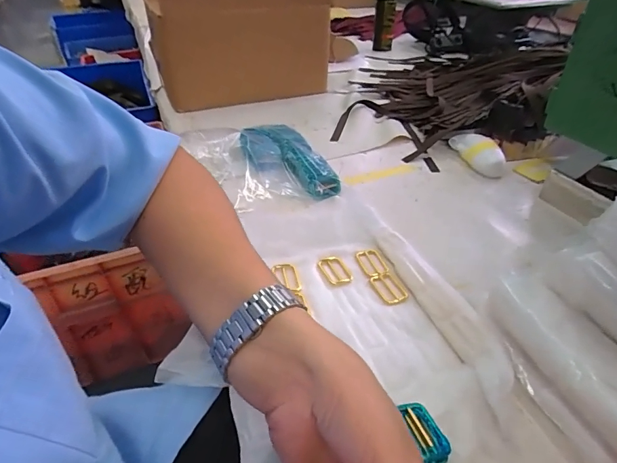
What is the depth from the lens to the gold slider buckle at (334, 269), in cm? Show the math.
Opposite edges: (325, 257), (343, 285)
Real size across the line of sight ≈ 4.0 cm
Size in the image = √((343 - 325)² + (285 - 257)²) = 33 px
Focal length ≈ 400 px
Distance from the camera = focal length · real size / size in the image = 400 · 4.0 / 33 = 48.5 cm
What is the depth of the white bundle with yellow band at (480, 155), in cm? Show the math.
Opposite edges: (458, 134), (501, 177)
Real size across the line of sight ≈ 10.4 cm
Size in the image = √((501 - 458)² + (177 - 134)²) = 61 px
Distance from the camera = focal length · real size / size in the image = 400 · 10.4 / 61 = 68.2 cm
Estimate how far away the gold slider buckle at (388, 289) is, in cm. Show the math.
Opposite edges: (374, 273), (400, 303)
Real size across the line of sight ≈ 4.5 cm
Size in the image = √((400 - 374)² + (303 - 273)²) = 40 px
Distance from the camera = focal length · real size / size in the image = 400 · 4.5 / 40 = 45.0 cm
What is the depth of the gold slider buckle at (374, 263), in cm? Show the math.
Opposite edges: (363, 250), (380, 275)
Real size across the line of sight ≈ 3.7 cm
Size in the image = √((380 - 363)² + (275 - 250)²) = 30 px
Distance from the camera = focal length · real size / size in the image = 400 · 3.7 / 30 = 49.3 cm
